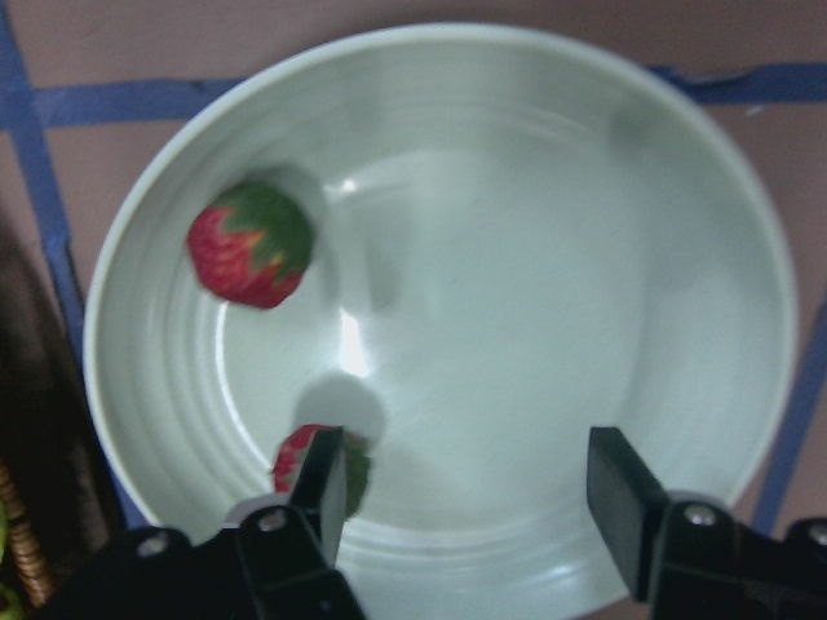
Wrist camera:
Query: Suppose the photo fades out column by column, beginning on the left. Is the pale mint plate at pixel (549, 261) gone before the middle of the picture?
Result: no
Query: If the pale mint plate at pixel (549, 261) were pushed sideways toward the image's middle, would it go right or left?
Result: left
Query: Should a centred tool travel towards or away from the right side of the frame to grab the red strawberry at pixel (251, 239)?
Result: away from
